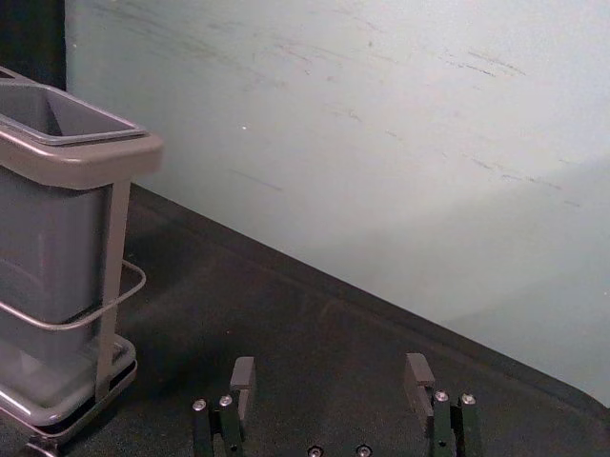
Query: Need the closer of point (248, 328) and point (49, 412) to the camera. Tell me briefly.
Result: point (49, 412)
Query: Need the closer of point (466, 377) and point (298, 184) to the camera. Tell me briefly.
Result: point (466, 377)
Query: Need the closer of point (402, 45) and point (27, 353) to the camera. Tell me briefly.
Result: point (27, 353)
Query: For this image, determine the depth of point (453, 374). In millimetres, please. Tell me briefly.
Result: Estimated at 349 mm.
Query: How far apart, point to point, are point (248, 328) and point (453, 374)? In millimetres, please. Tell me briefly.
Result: Approximately 196 mm.
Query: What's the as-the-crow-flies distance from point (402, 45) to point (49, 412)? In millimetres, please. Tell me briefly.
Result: Around 623 mm.
